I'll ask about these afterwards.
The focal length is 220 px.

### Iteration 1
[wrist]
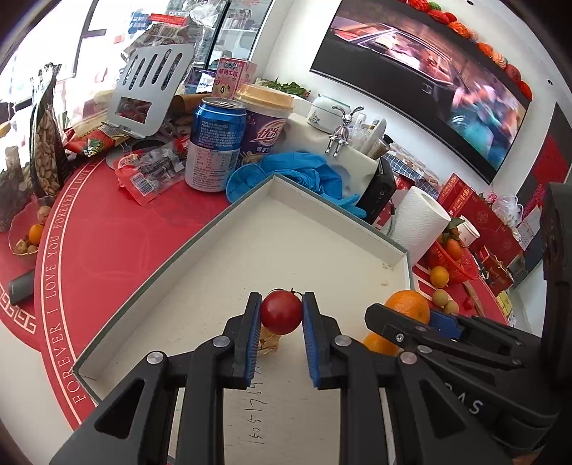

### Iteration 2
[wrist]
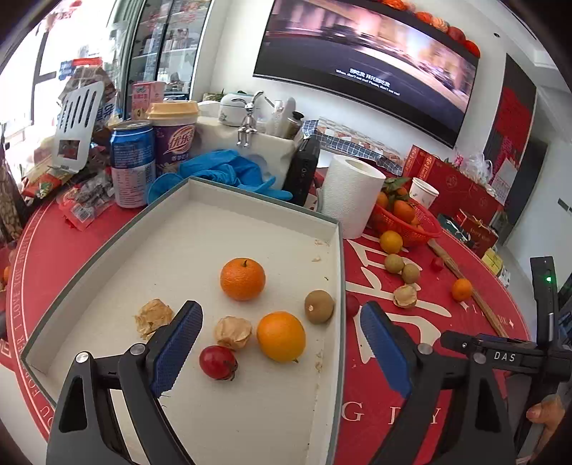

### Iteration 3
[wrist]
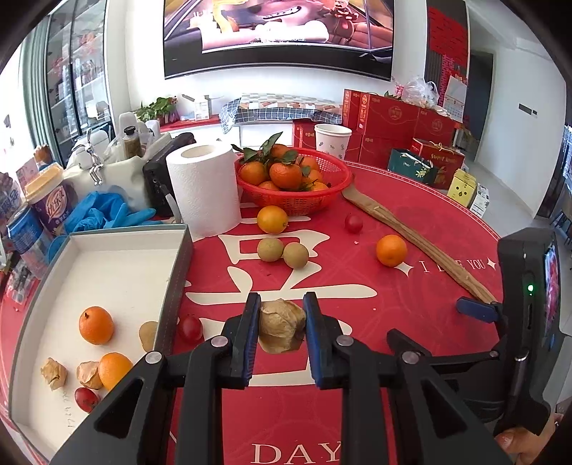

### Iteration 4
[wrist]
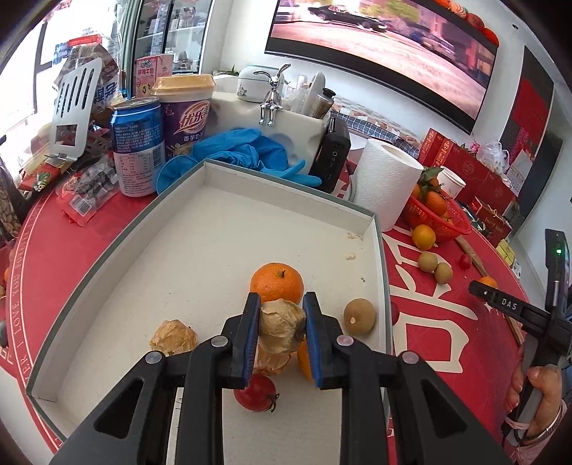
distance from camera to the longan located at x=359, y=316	14.6 cm.
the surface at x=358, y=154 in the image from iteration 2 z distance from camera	142.9 cm.
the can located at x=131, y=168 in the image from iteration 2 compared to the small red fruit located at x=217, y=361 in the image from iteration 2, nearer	The small red fruit.
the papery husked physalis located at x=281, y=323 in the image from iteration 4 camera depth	9.6 cm.
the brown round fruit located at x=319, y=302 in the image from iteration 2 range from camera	17.4 cm.
